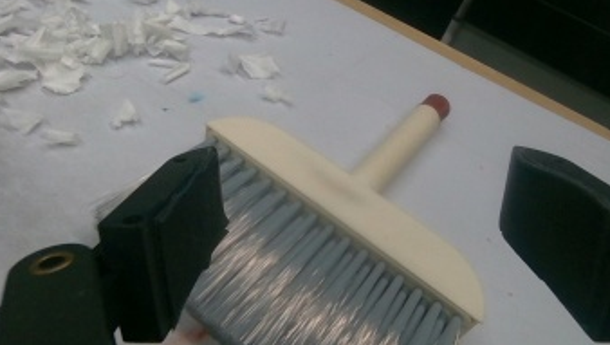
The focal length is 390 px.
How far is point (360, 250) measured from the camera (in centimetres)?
17.5

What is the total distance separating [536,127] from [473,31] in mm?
1395

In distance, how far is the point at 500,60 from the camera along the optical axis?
5.111ft

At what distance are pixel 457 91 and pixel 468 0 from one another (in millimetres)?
1374

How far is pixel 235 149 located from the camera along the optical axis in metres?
0.20

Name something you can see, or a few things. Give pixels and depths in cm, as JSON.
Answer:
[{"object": "brush", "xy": [347, 214], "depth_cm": 18.0}]

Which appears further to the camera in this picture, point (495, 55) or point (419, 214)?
point (495, 55)

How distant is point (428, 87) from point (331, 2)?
0.17m

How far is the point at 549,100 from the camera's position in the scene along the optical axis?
0.46 m

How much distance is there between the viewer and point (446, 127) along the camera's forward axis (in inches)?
12.39

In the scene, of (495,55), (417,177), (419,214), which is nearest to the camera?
(419,214)

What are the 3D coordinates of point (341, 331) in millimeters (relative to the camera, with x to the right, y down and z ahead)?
(14, 60, 150)

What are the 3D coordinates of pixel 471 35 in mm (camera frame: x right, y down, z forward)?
(695, -571, 1565)

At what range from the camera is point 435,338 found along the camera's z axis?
6.04 inches

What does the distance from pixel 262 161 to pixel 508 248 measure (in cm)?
15.9

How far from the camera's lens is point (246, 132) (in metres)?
0.20

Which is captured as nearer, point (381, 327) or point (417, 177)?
point (381, 327)

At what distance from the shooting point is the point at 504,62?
1.55m
